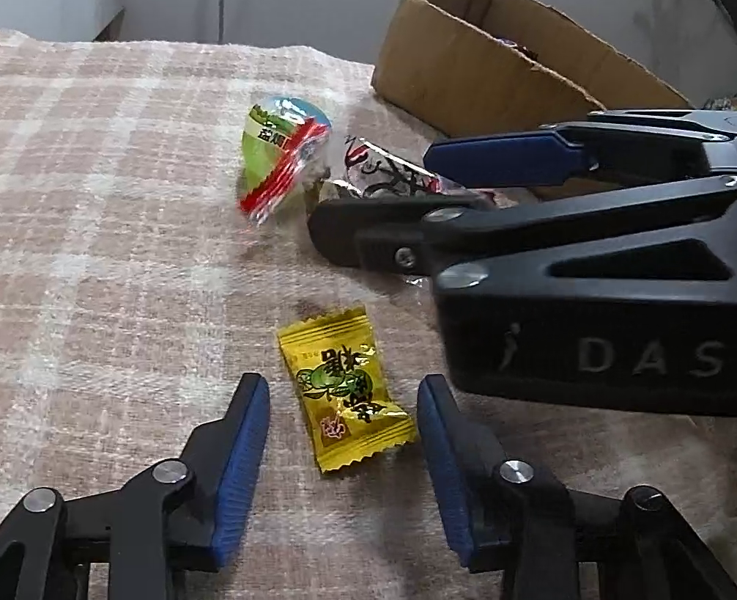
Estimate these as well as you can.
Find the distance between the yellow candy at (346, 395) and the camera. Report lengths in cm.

About 12.0 centimeters.

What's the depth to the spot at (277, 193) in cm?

It's roughly 14.0 centimeters from the lens.

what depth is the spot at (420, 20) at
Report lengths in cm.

Depth: 18.1 centimeters.

